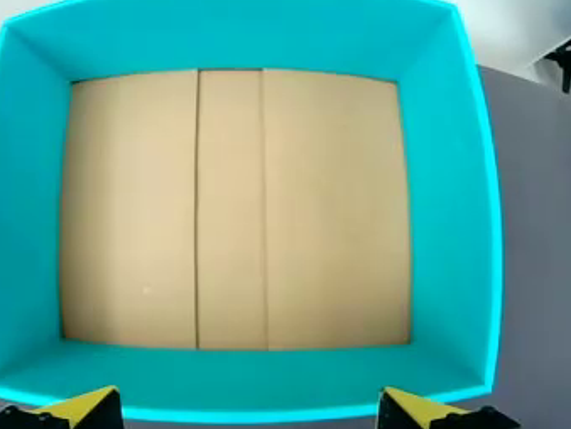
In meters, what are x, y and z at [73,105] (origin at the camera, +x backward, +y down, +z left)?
(-0.327, -0.126, 0.224)

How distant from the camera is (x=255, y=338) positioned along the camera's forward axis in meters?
0.318

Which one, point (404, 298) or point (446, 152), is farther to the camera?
point (404, 298)

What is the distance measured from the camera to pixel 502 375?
34.8 centimetres

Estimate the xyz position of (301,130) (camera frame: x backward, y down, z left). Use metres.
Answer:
(-0.347, -0.083, -0.017)

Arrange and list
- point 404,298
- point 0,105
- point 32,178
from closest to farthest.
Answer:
1. point 0,105
2. point 32,178
3. point 404,298

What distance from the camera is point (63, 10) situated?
210 mm

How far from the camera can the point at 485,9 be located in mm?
471

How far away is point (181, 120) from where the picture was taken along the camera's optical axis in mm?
335

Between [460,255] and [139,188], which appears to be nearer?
[460,255]

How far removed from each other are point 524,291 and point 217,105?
1.353ft

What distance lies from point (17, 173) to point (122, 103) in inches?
5.23

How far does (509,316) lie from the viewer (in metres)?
0.357

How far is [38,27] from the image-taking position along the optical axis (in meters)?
0.219

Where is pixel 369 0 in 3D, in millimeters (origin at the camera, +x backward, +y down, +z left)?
(-239, -168, -68)

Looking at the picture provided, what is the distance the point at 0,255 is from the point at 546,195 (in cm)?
59.5

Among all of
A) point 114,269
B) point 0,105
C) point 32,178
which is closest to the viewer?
point 0,105

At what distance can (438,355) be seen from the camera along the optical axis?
0.276 meters

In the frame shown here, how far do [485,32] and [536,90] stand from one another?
19.8 centimetres

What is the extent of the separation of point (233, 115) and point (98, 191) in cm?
15.3

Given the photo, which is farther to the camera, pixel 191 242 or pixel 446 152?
pixel 191 242

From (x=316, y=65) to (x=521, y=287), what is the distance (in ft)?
1.138

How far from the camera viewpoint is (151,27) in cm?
26.2
